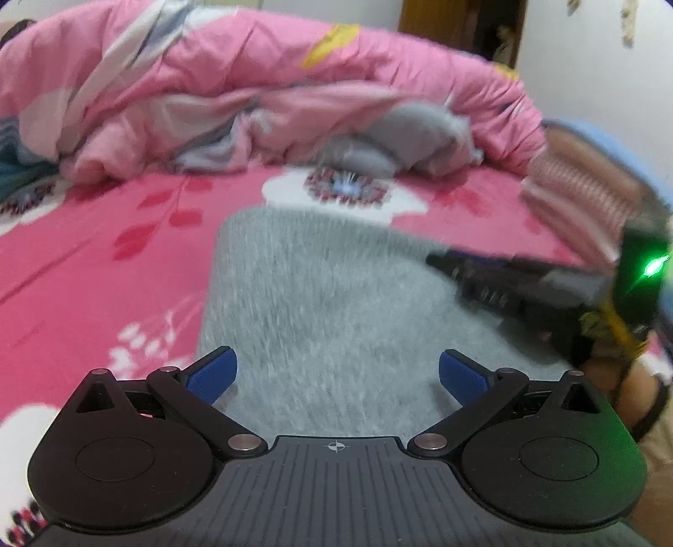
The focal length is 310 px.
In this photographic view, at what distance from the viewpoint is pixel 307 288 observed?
8.12 inches

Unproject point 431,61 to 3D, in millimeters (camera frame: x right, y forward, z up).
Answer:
(207, 564, 479)

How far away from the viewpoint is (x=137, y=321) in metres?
0.217

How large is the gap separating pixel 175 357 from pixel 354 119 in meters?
0.441

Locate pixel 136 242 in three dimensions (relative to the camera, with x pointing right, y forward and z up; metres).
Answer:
(-0.228, 0.302, 0.038)

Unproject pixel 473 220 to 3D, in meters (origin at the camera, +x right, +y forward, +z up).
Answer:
(0.213, 0.461, 0.087)

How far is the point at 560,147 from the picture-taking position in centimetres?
44.6

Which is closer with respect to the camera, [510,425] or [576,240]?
[510,425]

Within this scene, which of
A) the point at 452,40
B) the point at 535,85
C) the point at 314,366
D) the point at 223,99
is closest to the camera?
the point at 314,366

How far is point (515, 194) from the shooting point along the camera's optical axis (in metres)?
0.612

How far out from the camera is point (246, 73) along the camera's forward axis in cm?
41.0

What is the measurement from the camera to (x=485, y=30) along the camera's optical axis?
1.989m

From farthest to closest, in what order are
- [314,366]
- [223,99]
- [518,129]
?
[518,129] > [223,99] > [314,366]

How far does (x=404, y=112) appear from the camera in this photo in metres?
0.454

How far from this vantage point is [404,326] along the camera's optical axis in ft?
0.639

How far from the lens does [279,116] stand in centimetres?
44.9

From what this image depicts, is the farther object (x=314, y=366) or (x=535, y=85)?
(x=535, y=85)

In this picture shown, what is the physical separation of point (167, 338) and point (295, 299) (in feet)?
0.356

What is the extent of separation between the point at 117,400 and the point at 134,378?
14.2 centimetres

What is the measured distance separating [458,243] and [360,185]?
190 millimetres

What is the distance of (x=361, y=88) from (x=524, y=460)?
0.537 m

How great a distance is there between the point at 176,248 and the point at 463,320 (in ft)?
0.935

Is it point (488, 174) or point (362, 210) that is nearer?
point (362, 210)
